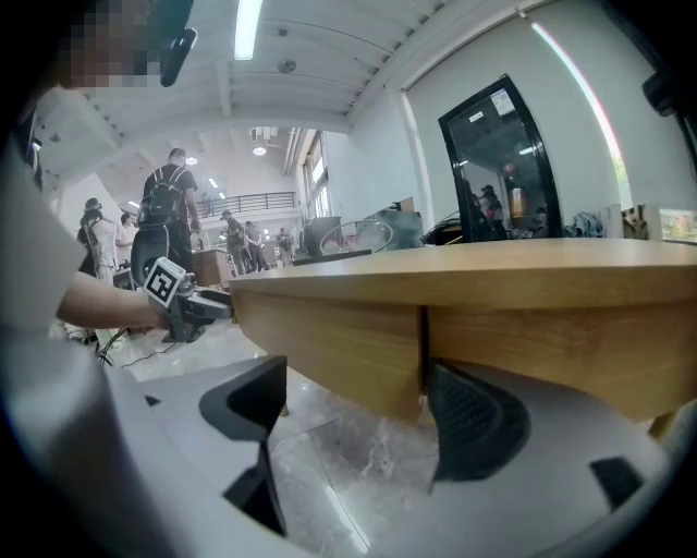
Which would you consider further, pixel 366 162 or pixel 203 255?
pixel 366 162

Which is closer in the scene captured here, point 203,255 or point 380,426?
point 380,426

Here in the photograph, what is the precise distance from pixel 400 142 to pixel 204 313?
232.2 cm

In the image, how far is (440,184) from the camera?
149.5 cm

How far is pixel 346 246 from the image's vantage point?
6.259 ft

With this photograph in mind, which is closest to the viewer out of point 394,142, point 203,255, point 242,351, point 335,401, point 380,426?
point 380,426

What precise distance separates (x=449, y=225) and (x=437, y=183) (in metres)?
0.77

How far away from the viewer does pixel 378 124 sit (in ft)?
5.93

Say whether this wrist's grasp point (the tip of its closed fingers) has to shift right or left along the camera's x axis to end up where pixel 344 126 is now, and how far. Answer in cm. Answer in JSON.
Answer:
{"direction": "left", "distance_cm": 17.4}

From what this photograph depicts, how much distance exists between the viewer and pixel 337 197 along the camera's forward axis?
3.44m

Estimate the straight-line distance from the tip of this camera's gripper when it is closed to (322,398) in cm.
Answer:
56.0

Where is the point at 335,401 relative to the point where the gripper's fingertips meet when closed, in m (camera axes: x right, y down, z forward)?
(-0.058, 0.377, 0.377)

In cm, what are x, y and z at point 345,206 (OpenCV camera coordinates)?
(-18.4, -141.1, 313.4)

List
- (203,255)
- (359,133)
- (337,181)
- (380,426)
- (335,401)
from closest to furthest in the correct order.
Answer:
(380,426), (335,401), (203,255), (359,133), (337,181)

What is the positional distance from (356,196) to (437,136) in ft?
5.32

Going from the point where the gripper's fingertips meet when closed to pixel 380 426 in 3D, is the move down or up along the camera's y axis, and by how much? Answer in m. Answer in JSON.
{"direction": "down", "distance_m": 0.379}

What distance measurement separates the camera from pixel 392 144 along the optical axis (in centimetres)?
171.3

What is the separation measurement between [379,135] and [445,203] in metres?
1.39

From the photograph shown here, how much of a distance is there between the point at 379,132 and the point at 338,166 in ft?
4.89

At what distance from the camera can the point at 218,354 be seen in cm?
81.1

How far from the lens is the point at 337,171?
10.470 feet

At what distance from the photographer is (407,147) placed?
5.044 ft

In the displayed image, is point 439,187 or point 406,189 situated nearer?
point 439,187

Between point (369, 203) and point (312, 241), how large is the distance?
1.10m

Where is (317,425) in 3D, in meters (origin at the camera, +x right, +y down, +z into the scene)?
(-0.113, 0.449, 0.387)

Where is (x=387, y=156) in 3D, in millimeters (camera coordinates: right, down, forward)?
(424, -1588, 1856)

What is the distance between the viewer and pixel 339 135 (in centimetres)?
277.0
